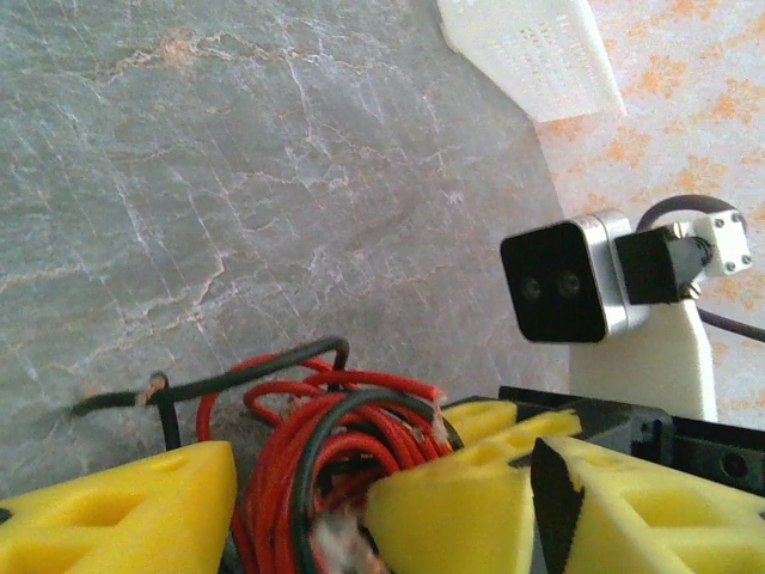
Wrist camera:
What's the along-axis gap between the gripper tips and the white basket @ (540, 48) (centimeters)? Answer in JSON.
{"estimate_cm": 38.6}
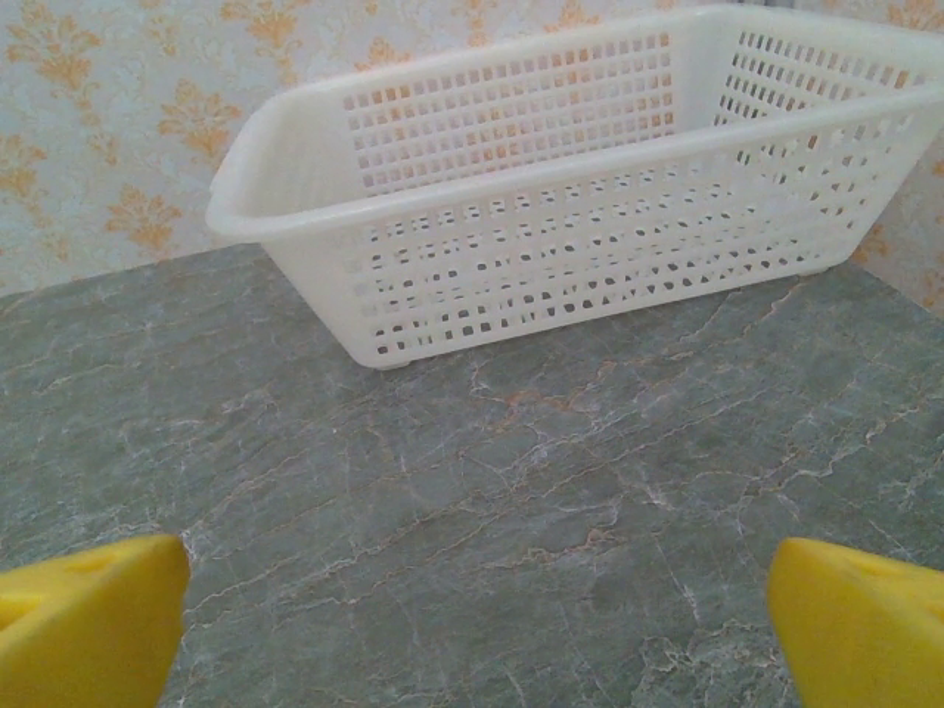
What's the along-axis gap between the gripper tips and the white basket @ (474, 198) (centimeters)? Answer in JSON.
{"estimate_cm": 14.9}
